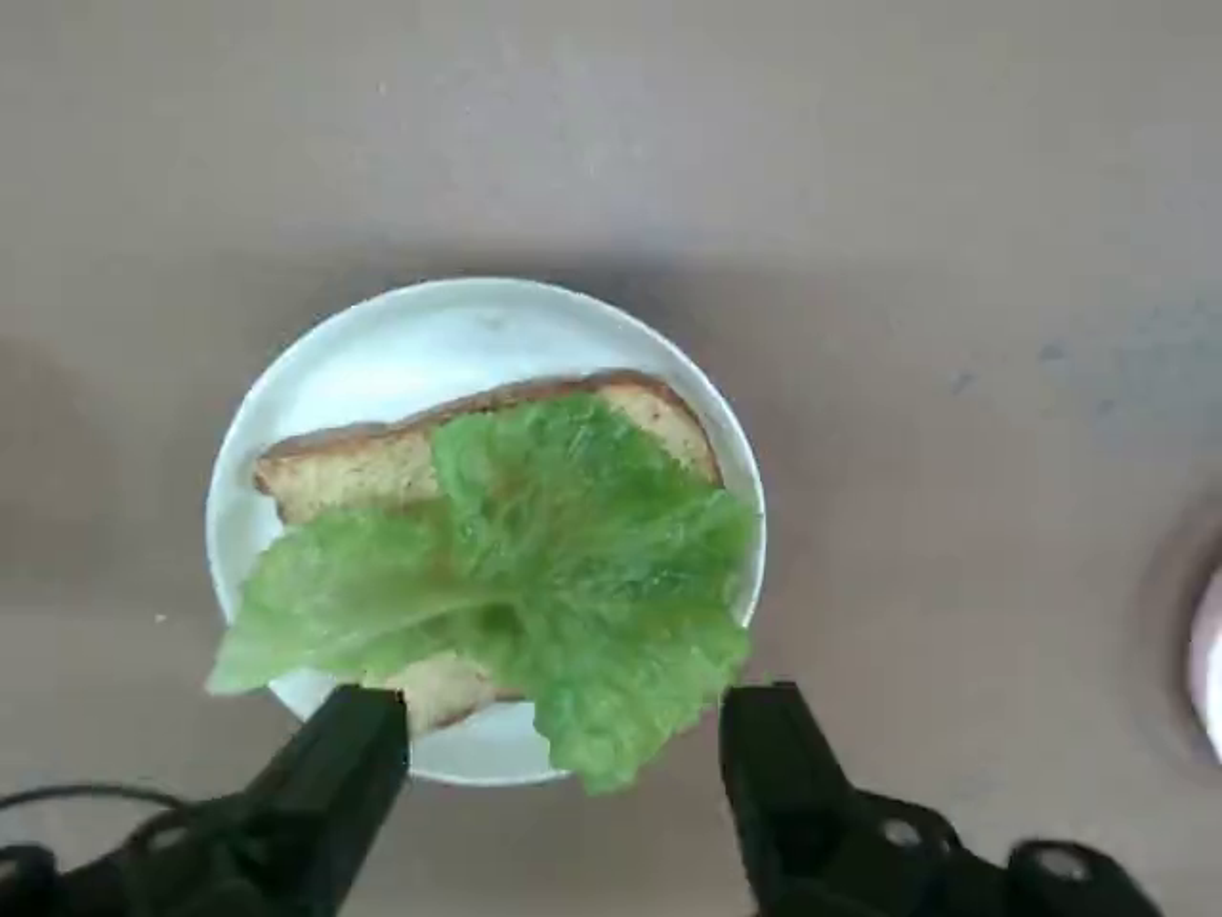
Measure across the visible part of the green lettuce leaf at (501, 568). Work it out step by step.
Actual size ≈ 14.4 cm
Opposite edges: (314, 520), (742, 632)
Size in the image = √((742 − 314)² + (632 − 520)²) = 442 px
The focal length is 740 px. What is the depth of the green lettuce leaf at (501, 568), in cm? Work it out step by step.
Depth = focal length × actual size / size in the image = 740 × 14.4 / 442 = 24.1 cm
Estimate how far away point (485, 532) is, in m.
0.221
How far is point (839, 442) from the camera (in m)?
0.266
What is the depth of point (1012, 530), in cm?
28.2
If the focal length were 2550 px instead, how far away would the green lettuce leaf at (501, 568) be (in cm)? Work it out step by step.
Depth = focal length × actual size / size in the image = 2550 × 14.4 / 442 = 83.1 cm
